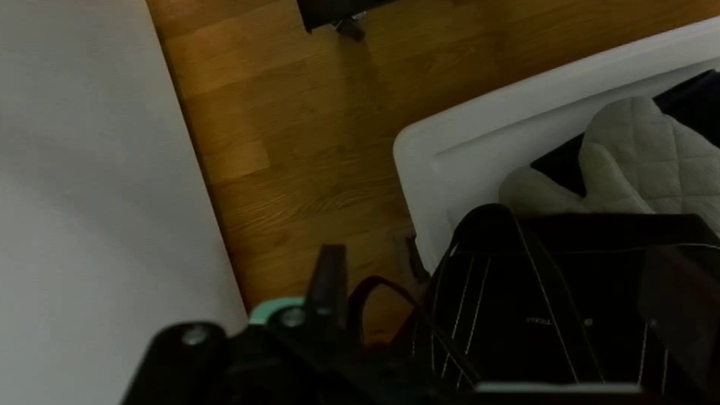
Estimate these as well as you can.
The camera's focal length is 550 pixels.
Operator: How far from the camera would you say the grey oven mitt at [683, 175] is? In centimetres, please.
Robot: 69 centimetres
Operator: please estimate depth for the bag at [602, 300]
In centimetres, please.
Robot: 64 centimetres
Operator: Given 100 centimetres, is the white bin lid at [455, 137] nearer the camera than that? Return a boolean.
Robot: true
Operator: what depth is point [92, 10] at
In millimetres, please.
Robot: 855 millimetres
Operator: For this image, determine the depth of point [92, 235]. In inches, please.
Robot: 28 inches
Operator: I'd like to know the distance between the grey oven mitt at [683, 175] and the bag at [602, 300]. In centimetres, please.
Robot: 21 centimetres
